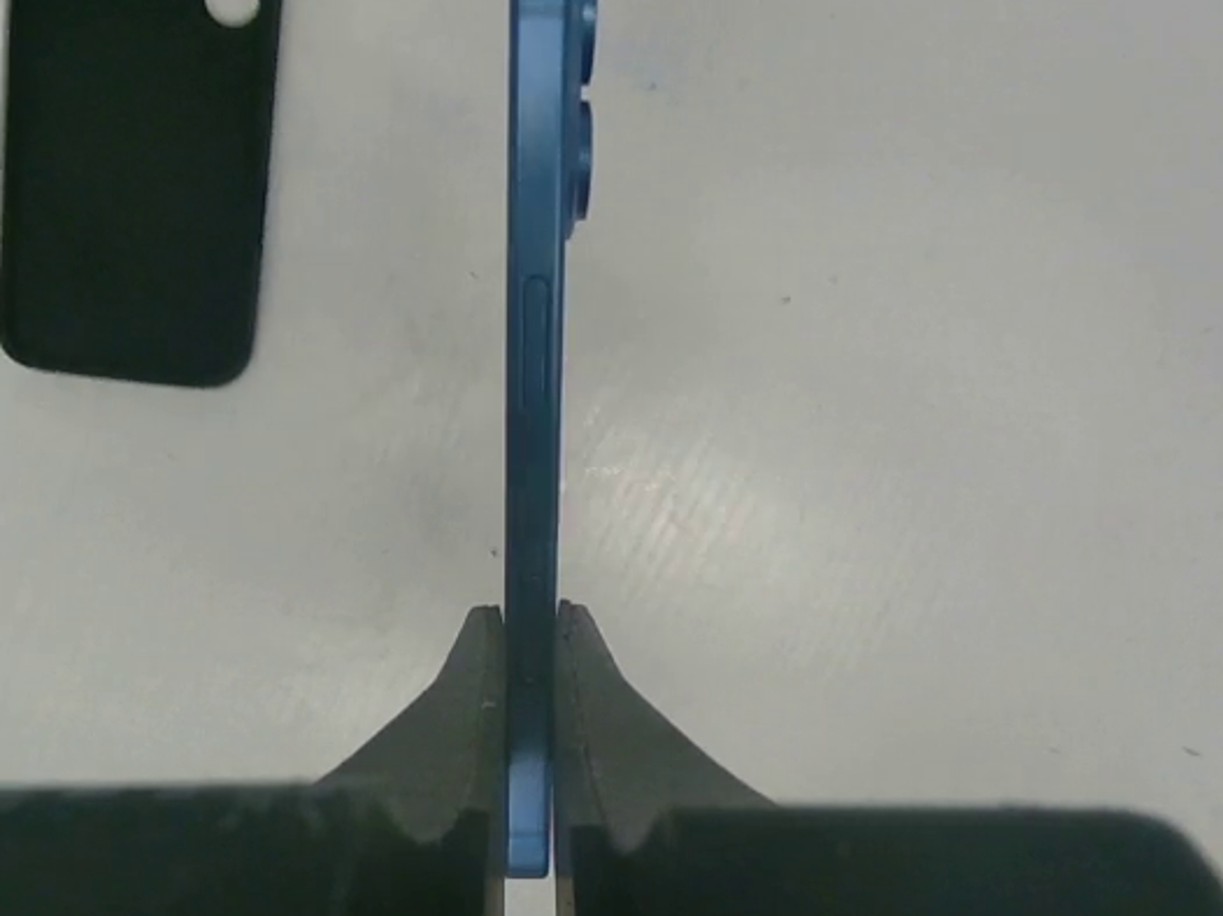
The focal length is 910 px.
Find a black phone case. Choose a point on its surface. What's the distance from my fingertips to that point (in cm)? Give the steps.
Where the fingertips would meet: at (533, 624), depth ≈ 14.9 cm
Black phone case: at (138, 98), depth ≈ 26.7 cm
Ahead = object depth − fingertip depth = 26.7 − 14.9 = 11.8 cm
Right of the fingertips ≈ -11.9 cm
Down from the fingertips ≈ -14.2 cm
Total distance = √(ahead² + right² + down²) = √(11.8² + (-11.9)² + (-14.2)²) = 22.0 cm
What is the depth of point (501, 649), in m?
0.12
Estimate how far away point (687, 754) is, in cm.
8.6
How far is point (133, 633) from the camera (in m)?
0.29
